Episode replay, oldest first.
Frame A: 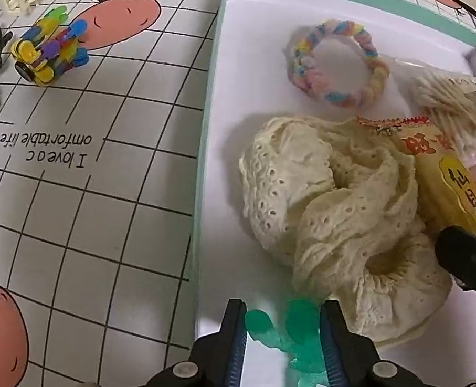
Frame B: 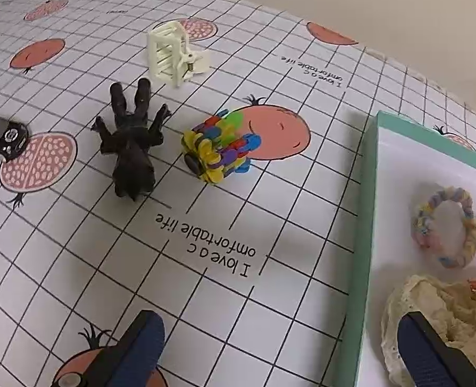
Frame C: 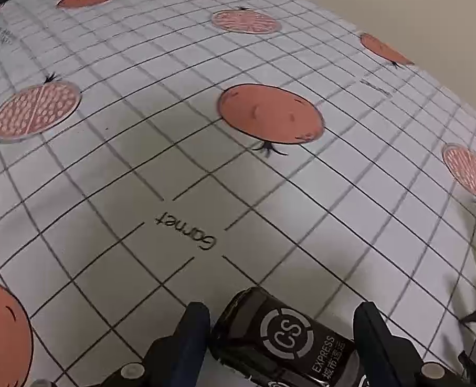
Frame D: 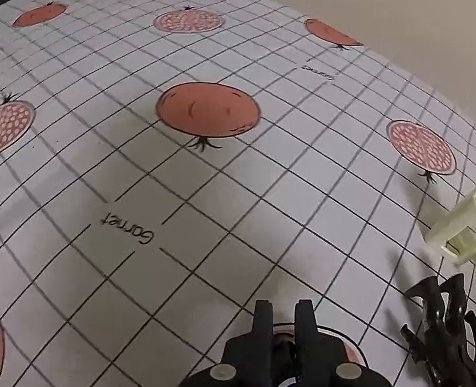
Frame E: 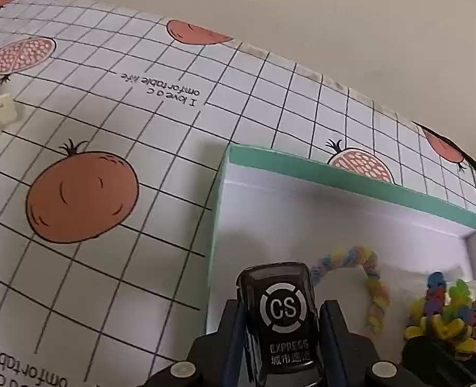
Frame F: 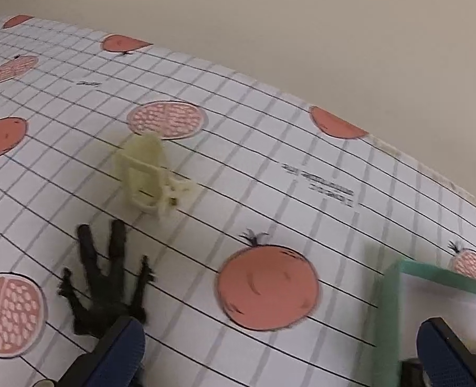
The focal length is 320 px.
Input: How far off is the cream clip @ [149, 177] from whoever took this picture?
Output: 19.3cm
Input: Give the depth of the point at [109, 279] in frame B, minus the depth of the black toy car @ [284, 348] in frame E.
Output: 6.7cm
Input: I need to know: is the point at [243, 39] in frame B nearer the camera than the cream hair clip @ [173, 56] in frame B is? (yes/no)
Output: no
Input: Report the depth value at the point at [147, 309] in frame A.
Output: 12.9cm
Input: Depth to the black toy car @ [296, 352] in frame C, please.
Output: 9.4cm
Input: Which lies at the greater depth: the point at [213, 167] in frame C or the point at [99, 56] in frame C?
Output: the point at [99, 56] in frame C
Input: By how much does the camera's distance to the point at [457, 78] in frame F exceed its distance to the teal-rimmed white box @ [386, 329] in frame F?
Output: 11.3cm
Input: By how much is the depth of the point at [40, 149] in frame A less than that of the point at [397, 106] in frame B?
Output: 14.2cm
